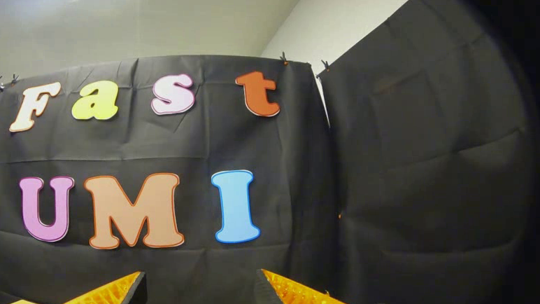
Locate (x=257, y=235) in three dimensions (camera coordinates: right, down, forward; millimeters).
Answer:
(-31, 324, 758)

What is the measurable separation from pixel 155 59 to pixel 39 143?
73.6cm

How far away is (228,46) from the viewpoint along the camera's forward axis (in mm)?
2643

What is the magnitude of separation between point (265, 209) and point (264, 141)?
0.306 meters

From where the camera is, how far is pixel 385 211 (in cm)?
80.8

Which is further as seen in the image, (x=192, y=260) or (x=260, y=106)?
(x=260, y=106)

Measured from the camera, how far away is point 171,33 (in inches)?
84.73

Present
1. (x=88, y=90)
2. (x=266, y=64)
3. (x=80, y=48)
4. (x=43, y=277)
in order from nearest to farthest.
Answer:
(x=43, y=277) < (x=88, y=90) < (x=266, y=64) < (x=80, y=48)

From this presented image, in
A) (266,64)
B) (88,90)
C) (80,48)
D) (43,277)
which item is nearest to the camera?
(43,277)

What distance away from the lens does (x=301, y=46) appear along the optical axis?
6.359ft

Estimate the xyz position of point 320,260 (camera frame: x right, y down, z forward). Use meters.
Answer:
(0.233, 0.463, 0.816)

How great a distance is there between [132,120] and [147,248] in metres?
0.579

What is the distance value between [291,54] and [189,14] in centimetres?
115.2

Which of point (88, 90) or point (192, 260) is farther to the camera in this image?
point (88, 90)

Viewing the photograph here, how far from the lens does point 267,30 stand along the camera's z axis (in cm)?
248.7

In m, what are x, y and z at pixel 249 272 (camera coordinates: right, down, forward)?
(-0.045, 0.455, 0.688)

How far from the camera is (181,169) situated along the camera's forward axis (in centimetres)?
76.6

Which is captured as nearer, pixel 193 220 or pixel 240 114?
pixel 193 220

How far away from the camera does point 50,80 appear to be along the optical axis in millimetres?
768

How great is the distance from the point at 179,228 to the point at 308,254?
49.7 centimetres

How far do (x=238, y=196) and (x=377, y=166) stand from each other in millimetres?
588

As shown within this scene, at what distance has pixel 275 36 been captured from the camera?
96.38 inches

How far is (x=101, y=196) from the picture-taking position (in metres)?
0.620
